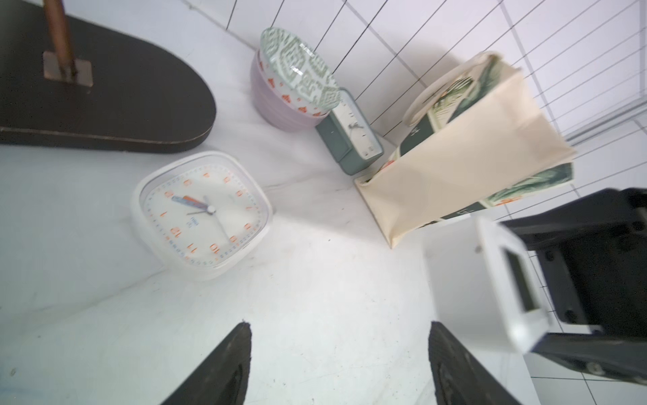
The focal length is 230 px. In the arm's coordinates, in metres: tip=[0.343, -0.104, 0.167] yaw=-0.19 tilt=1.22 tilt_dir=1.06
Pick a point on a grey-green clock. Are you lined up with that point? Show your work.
Grey-green clock: at (349, 136)
Where the gripper would land if lowered vertically: (218, 355)
Gap right in the image ≈ 0.109 m
Gap up in the image ≈ 0.294 m
Image right, in the arm's axes = (cos(yaw), sin(yaw)) = (cos(-0.19), sin(-0.19)) = (0.982, -0.189)
Image up, in the arm's axes = (-sin(yaw), cos(yaw)) = (0.189, 0.982)
Move = gap right * image right + gap up * image up = 0.109 * (0.982, -0.189) + 0.294 * (0.189, 0.982) = (0.163, 0.268) m
New position = tip + move = (0.343, -0.104) + (0.163, 0.268) = (0.506, 0.164) m
Length of the move = sqrt(0.163^2 + 0.268^2) = 0.314 m
Lined up (within 0.02 m)? 0.314 >= 0.02, so no
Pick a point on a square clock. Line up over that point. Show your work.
Square clock: at (201, 214)
Where the gripper would land if lowered vertically: (218, 355)
Gap right in the image ≈ -0.052 m
Gap up in the image ≈ 0.089 m
Image right, in the arm's axes = (cos(yaw), sin(yaw)) = (cos(-0.19), sin(-0.19)) = (0.982, -0.189)
Image up, in the arm's axes = (-sin(yaw), cos(yaw)) = (0.189, 0.982)
Move = gap right * image right + gap up * image up = -0.052 * (0.982, -0.189) + 0.089 * (0.189, 0.982) = (-0.034, 0.097) m
New position = tip + move = (0.343, -0.104) + (-0.034, 0.097) = (0.309, -0.007) m
Length of the move = sqrt((-0.034)^2 + 0.097^2) = 0.103 m
Lined up to begin with (within 0.02 m)? 0.103 >= 0.02, so no
